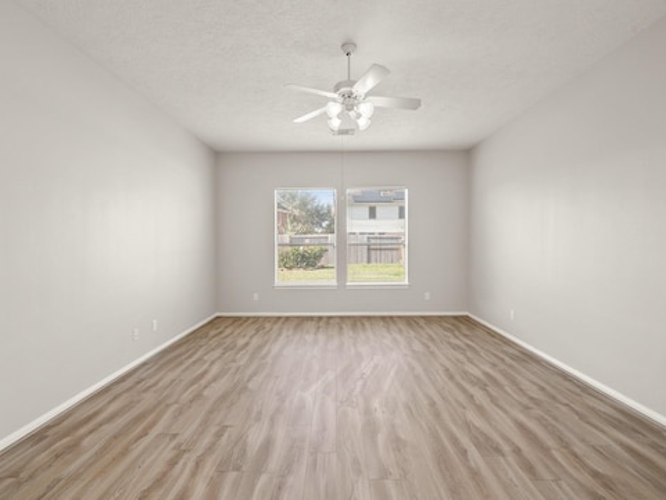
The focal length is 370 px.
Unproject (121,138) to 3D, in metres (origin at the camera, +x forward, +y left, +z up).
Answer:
(3.65, 2.04, 1.08)

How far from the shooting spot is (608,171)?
3.11 metres

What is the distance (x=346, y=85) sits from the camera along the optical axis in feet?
9.76

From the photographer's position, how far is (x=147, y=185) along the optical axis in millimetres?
4181

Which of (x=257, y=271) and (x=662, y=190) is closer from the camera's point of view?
(x=662, y=190)

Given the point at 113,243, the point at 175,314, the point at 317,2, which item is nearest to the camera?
the point at 317,2

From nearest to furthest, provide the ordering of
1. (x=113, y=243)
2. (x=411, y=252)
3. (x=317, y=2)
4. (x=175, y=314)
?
(x=317, y=2)
(x=113, y=243)
(x=175, y=314)
(x=411, y=252)

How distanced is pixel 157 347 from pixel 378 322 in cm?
313

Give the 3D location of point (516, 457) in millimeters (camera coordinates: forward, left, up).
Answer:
(2161, -1070, -1205)

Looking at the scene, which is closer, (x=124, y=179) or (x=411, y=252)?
(x=124, y=179)

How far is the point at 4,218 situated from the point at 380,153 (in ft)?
17.0

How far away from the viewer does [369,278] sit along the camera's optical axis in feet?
21.6

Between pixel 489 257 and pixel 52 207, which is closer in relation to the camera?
pixel 52 207

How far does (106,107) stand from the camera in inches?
134

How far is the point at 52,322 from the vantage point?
2.75m

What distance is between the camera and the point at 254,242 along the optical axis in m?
6.51

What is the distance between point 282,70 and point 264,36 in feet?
1.74

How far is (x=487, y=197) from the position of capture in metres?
5.66

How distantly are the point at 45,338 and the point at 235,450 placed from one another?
161 centimetres

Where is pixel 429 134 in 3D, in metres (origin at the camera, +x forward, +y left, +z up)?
(5.39, -1.40, 1.67)

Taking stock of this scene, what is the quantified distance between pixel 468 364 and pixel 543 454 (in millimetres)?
1668

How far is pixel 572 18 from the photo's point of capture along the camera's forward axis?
8.62ft

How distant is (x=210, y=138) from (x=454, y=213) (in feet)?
13.5
